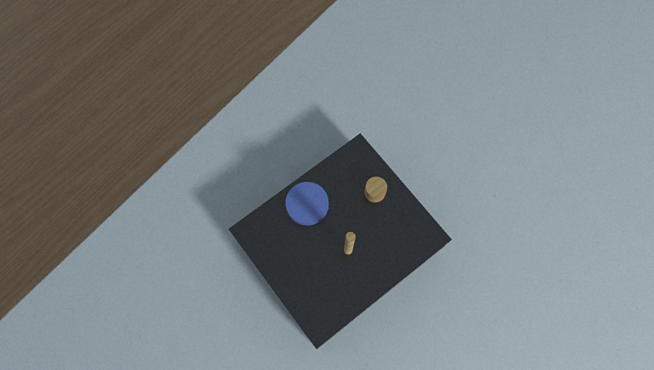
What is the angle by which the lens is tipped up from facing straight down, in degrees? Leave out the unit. 18
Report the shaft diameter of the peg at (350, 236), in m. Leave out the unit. 0.008
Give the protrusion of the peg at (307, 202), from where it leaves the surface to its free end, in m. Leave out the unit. 0.009
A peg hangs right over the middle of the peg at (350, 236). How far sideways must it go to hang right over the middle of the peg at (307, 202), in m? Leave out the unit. 0.058
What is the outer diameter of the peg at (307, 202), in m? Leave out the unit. 0.040
